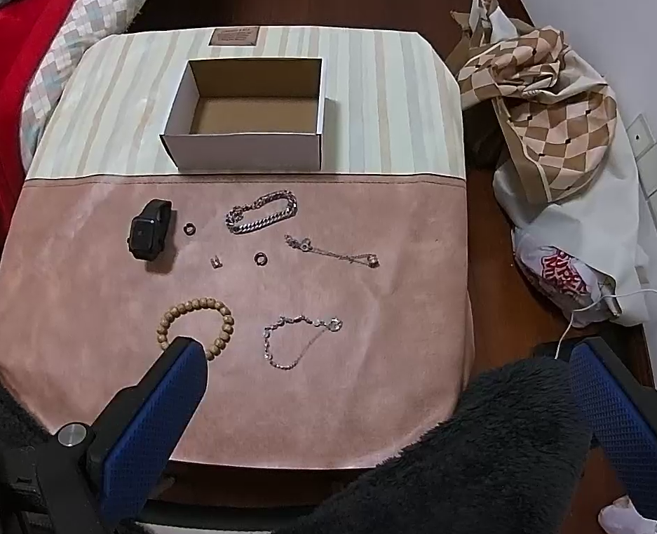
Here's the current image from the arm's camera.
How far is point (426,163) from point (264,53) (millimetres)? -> 293 mm
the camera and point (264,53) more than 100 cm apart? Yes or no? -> no
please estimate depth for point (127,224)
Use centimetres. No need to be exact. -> 48 cm
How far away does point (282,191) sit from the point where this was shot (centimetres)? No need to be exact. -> 49 cm
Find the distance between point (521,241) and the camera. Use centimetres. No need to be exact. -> 87 cm
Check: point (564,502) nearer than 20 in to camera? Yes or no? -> yes
